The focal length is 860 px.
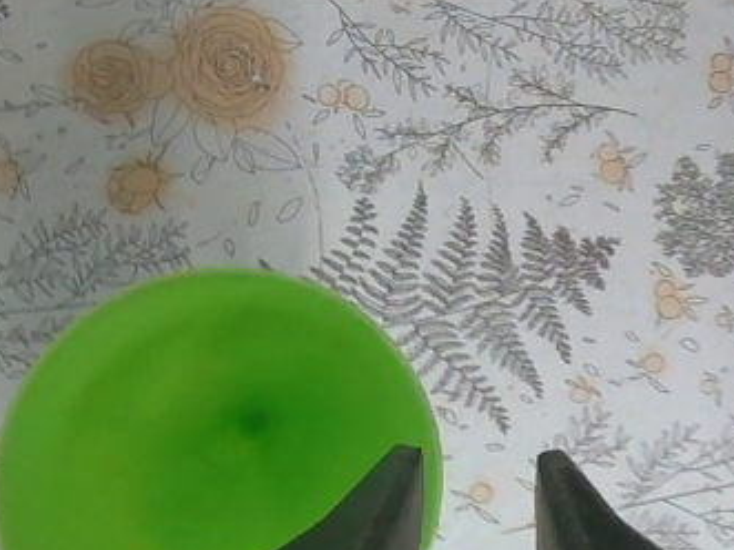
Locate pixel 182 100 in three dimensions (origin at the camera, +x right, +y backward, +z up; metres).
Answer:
(-0.066, -0.335, 0.063)

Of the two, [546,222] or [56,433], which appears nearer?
[56,433]

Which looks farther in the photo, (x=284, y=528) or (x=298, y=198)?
(x=298, y=198)

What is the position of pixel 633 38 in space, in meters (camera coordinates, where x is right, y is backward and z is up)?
(0.108, -0.348, 0.096)

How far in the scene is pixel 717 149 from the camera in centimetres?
34.8

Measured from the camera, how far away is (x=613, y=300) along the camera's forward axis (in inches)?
13.42

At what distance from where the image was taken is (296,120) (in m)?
0.338

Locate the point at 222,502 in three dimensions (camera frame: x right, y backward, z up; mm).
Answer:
(-30, -185, -48)

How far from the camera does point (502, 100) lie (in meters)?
0.343

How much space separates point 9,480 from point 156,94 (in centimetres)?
20.0

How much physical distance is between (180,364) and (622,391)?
0.217 metres

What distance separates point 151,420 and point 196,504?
0.82 inches

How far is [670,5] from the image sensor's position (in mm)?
350

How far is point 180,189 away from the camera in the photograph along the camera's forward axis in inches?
13.12

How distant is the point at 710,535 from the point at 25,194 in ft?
0.975

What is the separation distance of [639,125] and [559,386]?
0.366ft

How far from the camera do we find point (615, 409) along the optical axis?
338 millimetres

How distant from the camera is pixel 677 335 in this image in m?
0.342

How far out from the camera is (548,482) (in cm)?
12.1

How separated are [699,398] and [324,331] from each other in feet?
0.744
